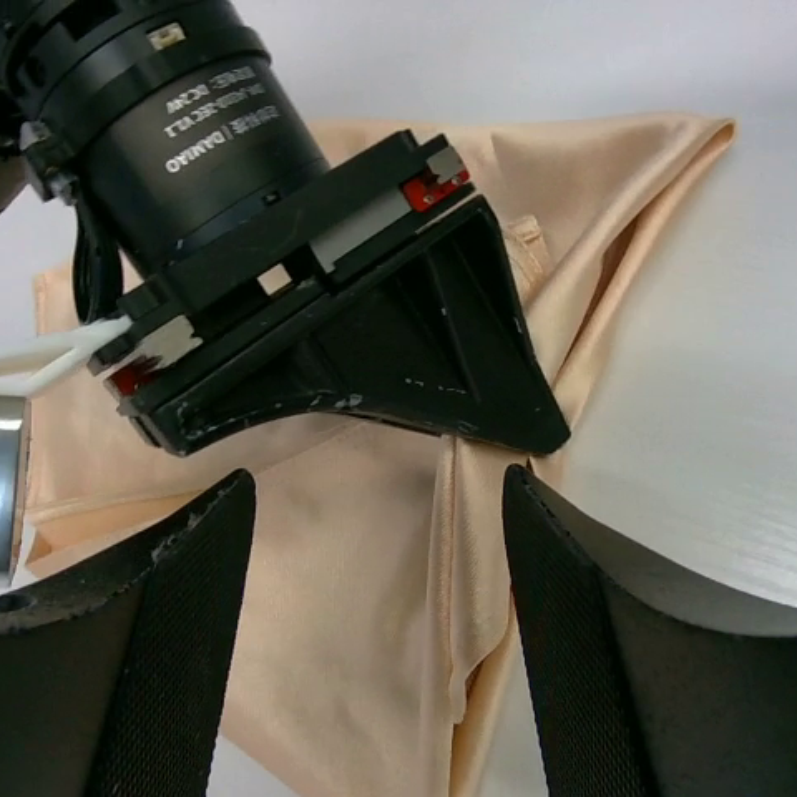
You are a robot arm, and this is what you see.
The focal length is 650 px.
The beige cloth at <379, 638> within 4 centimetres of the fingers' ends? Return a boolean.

False

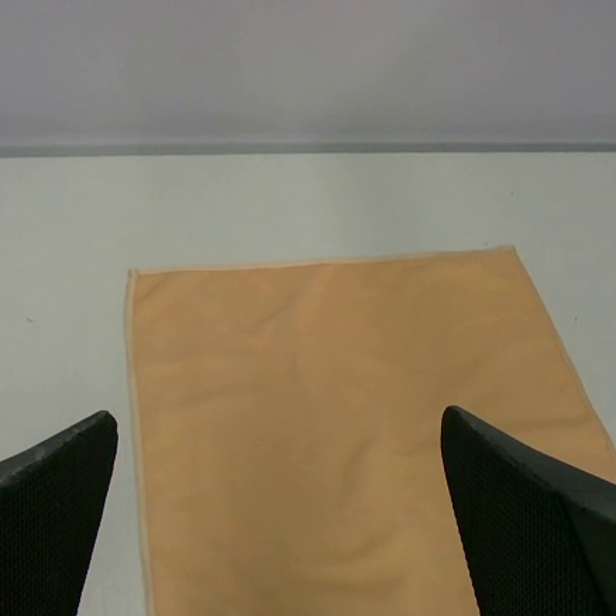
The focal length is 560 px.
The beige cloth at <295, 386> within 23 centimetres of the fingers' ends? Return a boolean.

False

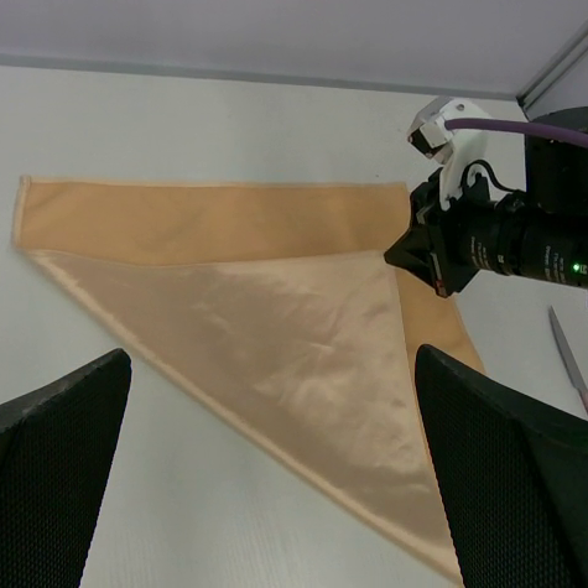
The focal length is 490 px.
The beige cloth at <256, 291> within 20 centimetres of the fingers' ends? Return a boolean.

False

